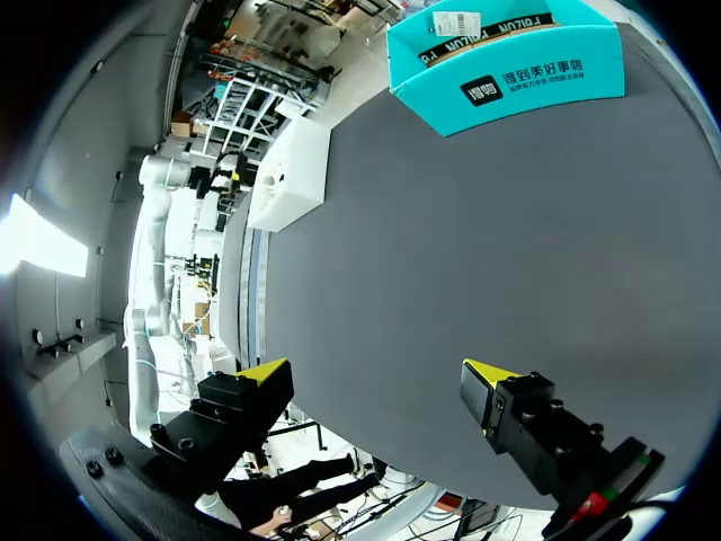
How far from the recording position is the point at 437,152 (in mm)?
407

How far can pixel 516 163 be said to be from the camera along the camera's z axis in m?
0.30

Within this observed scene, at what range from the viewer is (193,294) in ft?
11.28

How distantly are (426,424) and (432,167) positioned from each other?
488 mm

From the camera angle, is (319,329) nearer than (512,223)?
No

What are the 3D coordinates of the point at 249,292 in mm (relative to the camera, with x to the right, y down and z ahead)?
(-749, 89, 1242)

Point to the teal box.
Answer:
[507, 58]

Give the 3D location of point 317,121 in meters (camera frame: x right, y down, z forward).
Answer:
(-0.836, -2.165, 2.692)

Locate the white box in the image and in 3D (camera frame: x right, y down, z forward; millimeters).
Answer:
(290,175), at (-247, -289, 594)

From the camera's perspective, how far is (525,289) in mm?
287

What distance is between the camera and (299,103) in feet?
8.45

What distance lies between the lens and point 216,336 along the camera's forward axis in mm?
3691

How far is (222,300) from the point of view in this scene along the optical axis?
2019 mm

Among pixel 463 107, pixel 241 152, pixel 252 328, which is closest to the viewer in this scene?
pixel 463 107

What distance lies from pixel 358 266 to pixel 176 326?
1.41 meters

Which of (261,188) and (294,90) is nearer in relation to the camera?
(261,188)

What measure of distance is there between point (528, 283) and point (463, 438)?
0.28m

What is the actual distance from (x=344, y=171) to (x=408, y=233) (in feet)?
1.05

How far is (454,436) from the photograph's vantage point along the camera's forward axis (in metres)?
0.33
